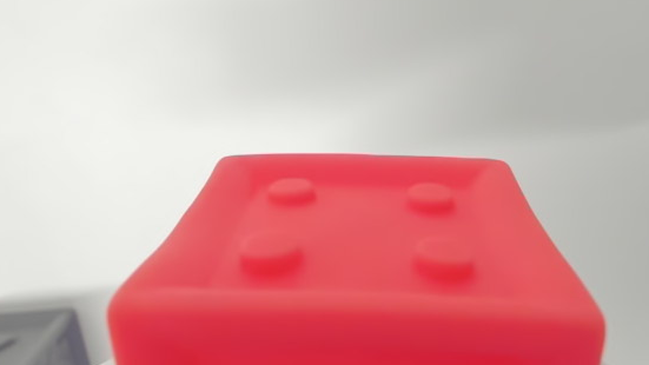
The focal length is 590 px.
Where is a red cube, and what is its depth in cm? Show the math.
Location: (332, 299)
Edges: (113, 299), (590, 299)
Size in pixels = 590 - 113 = 477 px
Physical size ~ 5.4 cm
Distance from the camera = focal length * physical size / size in pixels = 590 * 5.4 / 477 = 6.7 cm
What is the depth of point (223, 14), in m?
0.216
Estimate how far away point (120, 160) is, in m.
0.231
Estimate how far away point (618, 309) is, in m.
0.249
